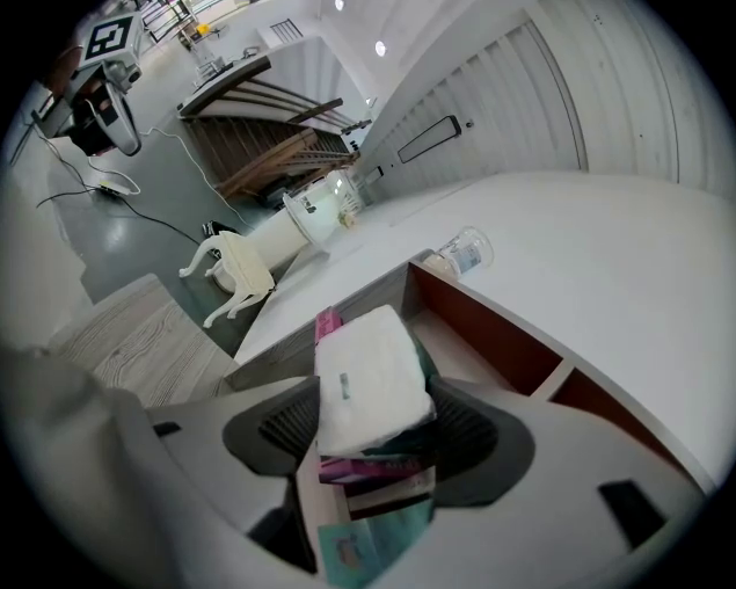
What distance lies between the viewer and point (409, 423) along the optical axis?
6.7 centimetres

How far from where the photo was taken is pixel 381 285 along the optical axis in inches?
14.07

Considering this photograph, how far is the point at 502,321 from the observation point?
0.514 feet

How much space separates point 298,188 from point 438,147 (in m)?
2.821

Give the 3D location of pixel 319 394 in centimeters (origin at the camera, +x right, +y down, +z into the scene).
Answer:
(-2.8, 5.7, 9.0)

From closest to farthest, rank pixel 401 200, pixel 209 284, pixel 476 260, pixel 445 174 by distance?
1. pixel 476 260
2. pixel 209 284
3. pixel 445 174
4. pixel 401 200

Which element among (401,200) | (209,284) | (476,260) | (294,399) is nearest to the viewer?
(294,399)

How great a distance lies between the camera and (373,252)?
987 millimetres

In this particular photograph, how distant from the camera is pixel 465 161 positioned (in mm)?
1579

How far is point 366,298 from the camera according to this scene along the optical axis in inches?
14.16

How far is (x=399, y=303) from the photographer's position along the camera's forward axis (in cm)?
38.4

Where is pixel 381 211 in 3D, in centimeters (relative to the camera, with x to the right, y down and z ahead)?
(19.5, -118.3, 234.8)

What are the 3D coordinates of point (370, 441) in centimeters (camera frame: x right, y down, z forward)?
(0.1, 6.9, 6.8)

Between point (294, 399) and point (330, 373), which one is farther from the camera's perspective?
point (330, 373)

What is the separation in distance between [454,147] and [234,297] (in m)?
2.550

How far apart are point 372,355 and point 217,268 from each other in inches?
52.93

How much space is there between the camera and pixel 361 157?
3576 millimetres

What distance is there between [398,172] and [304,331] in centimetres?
359.1

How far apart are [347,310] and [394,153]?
11.325 ft

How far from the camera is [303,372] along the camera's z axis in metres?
0.396

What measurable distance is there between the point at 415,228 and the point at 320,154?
9.268 ft

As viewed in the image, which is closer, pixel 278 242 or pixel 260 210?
pixel 278 242

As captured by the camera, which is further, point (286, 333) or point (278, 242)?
point (278, 242)
